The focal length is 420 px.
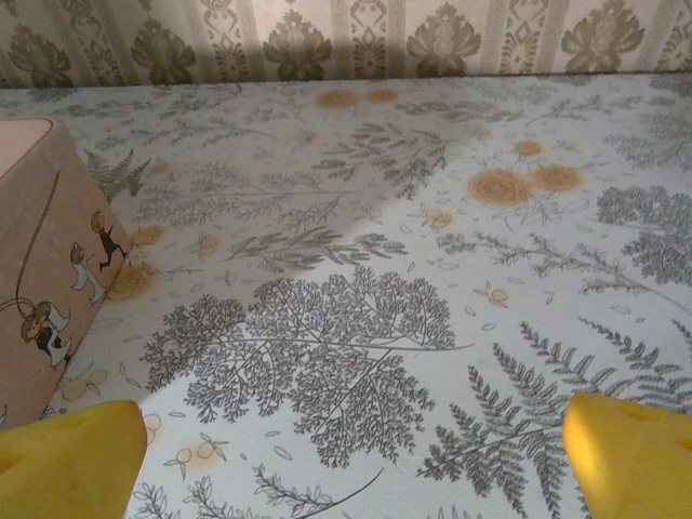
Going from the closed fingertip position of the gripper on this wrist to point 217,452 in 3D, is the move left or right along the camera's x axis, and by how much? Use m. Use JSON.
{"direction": "left", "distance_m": 0.056}

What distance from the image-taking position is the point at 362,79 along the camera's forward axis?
413 millimetres

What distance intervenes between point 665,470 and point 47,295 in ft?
0.759

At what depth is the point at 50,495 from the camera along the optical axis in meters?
0.067

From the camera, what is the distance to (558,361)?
194 mm

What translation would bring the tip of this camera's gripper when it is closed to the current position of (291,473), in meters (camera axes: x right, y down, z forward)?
(-0.024, 0.051, 0.076)

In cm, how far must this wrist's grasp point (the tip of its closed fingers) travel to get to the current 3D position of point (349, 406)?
9.8

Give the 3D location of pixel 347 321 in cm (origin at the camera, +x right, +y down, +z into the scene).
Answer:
(-0.1, 3.2, 21.8)

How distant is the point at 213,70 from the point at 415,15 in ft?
0.696

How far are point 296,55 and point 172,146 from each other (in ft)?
0.528

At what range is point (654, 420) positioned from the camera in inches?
2.94

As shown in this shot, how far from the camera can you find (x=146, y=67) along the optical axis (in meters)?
0.444

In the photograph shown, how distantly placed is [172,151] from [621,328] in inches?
13.17

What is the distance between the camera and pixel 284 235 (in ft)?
0.872

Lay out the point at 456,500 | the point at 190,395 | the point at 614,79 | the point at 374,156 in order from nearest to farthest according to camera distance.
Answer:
the point at 456,500 → the point at 190,395 → the point at 374,156 → the point at 614,79

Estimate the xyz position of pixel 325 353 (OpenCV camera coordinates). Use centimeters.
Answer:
(-1.1, 4.6, 20.6)

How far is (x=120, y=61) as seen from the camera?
1.450 feet

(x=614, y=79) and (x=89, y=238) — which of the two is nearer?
(x=89, y=238)

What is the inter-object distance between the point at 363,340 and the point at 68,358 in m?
0.148

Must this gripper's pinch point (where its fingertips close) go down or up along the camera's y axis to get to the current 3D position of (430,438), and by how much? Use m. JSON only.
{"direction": "down", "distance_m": 0.039}

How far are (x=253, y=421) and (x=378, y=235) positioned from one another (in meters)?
0.129

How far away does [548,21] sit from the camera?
375 mm

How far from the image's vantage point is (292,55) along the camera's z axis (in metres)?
0.421

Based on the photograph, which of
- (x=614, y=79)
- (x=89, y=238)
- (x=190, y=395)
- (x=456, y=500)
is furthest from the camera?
(x=614, y=79)

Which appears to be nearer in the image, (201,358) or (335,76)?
(201,358)

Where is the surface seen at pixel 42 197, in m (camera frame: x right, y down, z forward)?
(-0.143, -0.029, 0.194)

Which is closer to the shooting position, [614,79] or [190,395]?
[190,395]
